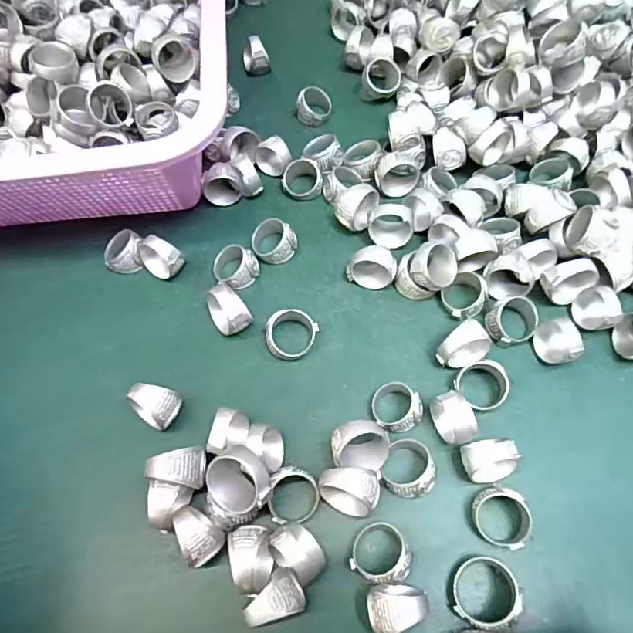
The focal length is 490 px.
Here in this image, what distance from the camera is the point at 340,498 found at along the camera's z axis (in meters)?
0.226

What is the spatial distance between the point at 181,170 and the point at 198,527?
0.639 ft

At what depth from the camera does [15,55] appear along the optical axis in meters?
0.300

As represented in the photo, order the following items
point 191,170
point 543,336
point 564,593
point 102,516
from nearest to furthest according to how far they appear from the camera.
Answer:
point 564,593, point 102,516, point 543,336, point 191,170

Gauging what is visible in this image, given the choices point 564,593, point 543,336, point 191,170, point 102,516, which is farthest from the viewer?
point 191,170

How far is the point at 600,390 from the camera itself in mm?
250

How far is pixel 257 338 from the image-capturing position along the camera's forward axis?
0.890ft

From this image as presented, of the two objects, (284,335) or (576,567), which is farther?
(284,335)

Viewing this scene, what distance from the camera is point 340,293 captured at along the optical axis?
0.283 meters

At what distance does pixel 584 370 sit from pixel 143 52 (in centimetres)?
32.1

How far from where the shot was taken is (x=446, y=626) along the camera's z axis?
207 mm

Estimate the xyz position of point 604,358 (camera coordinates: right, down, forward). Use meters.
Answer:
(0.152, 0.022, 0.259)

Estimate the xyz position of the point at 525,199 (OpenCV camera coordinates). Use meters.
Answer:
(0.120, -0.067, 0.281)

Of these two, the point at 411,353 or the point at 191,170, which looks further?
the point at 191,170

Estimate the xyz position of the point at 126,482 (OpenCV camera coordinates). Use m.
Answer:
(-0.093, 0.081, 0.241)

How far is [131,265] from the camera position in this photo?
287 mm

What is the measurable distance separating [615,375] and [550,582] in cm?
10.8

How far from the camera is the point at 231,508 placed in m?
0.219

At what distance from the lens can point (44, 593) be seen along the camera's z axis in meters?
0.224

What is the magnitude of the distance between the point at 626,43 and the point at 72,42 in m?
0.348

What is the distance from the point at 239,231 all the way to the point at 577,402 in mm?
213

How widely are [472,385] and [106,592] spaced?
0.200 m

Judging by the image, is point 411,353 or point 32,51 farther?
point 32,51
